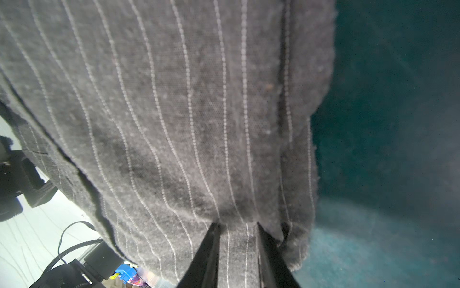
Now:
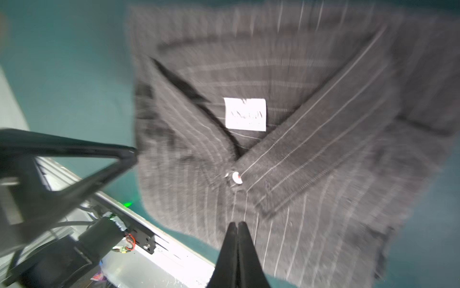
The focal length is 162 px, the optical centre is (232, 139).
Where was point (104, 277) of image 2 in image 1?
[144, 282]
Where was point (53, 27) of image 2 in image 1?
out of view
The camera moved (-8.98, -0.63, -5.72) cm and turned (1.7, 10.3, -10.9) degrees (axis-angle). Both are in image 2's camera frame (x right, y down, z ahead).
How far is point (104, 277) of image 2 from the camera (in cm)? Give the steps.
Match in image 1: (144, 282)
Lens distortion: small, but non-square pixels can throw off triangulation
Estimated depth ~ 70.9 cm
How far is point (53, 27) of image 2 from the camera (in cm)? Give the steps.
Match in image 1: out of view, so can't triangulate
Estimated depth ~ 22.0 cm
